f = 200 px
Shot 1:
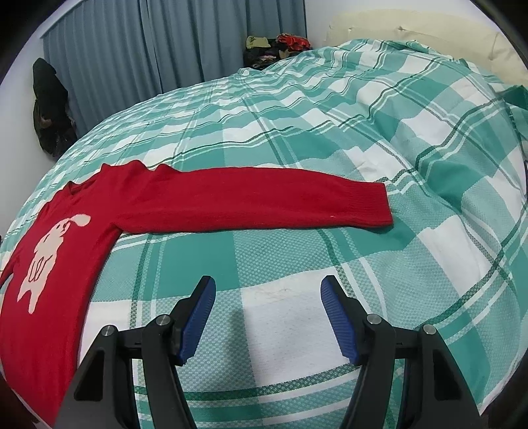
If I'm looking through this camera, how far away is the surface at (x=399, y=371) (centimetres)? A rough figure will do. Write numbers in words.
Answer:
Nine centimetres
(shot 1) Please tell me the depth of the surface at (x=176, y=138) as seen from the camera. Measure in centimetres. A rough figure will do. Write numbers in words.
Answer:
Thirty-nine centimetres
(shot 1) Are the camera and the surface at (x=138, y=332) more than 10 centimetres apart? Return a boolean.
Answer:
False
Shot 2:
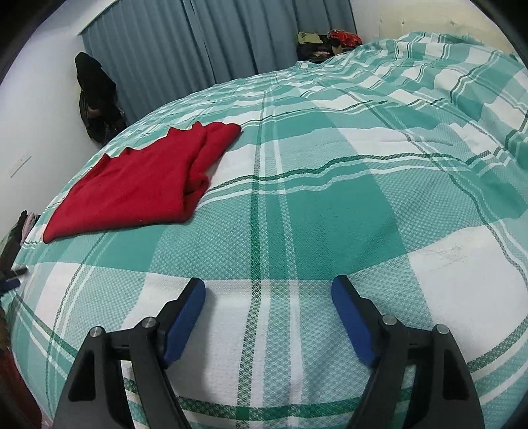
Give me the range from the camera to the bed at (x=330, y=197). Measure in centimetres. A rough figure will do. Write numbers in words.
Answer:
Thirteen centimetres
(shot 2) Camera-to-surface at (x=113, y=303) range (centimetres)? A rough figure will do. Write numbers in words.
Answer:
Ten centimetres
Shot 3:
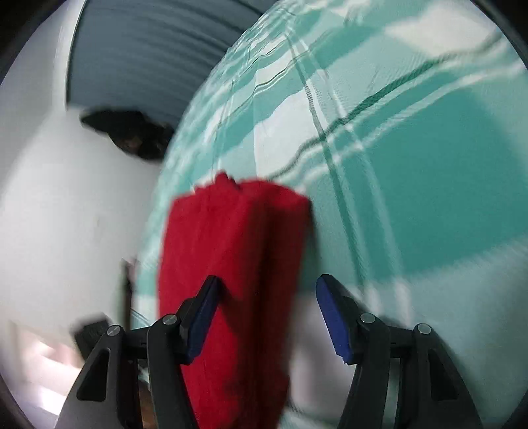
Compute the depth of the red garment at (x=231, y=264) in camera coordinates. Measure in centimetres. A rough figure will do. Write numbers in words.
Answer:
Ten centimetres
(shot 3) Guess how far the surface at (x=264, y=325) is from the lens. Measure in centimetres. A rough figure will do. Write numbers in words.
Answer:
Ten centimetres
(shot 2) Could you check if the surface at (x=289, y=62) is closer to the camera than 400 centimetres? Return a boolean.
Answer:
True
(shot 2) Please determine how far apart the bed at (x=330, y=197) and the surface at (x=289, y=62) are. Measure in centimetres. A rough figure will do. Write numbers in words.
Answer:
Two hundred fifteen centimetres
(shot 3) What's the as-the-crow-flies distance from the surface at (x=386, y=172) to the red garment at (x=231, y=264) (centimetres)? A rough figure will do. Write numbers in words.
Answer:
Eight centimetres
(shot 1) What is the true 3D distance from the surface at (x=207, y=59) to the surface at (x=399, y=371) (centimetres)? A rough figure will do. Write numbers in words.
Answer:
Two hundred thirty-seven centimetres
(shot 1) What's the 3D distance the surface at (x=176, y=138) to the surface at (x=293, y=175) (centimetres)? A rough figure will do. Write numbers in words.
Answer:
Thirty centimetres
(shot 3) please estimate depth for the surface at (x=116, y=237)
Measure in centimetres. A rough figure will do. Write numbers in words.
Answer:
One hundred seventy-one centimetres
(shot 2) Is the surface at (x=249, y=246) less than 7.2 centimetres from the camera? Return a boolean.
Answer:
False
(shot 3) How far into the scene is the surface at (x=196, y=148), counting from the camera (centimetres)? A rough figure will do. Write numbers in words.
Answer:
Thirty-four centimetres
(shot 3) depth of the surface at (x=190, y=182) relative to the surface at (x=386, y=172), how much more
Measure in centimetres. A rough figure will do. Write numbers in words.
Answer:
Twenty-two centimetres
